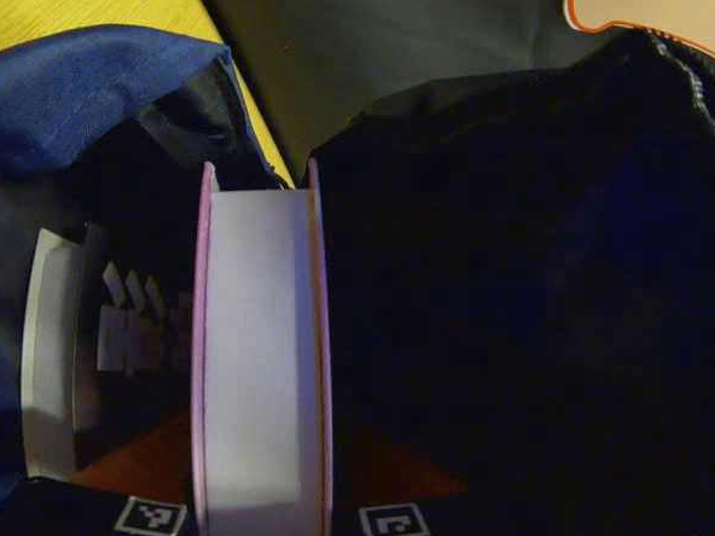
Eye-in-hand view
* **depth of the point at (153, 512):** 0.06 meters
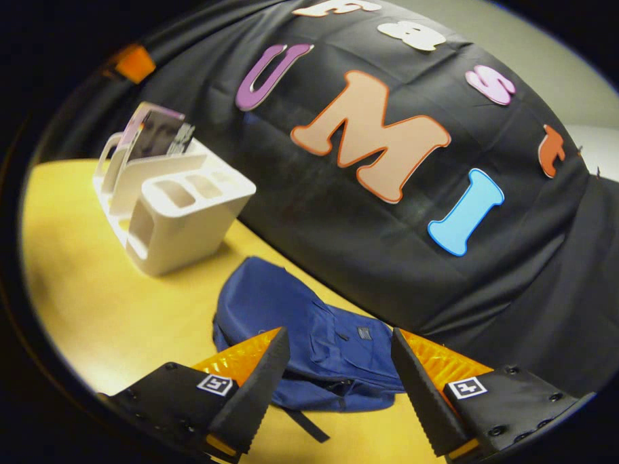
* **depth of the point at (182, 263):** 0.33 meters
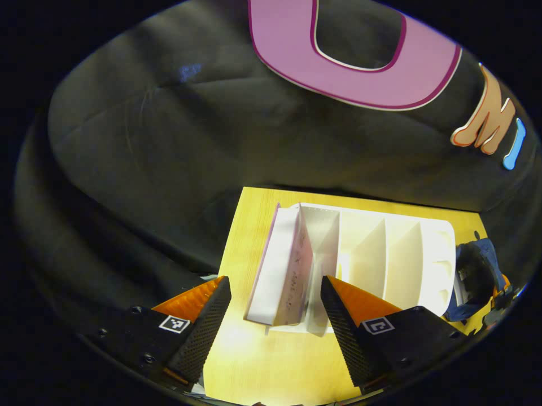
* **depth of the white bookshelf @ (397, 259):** 0.32 meters
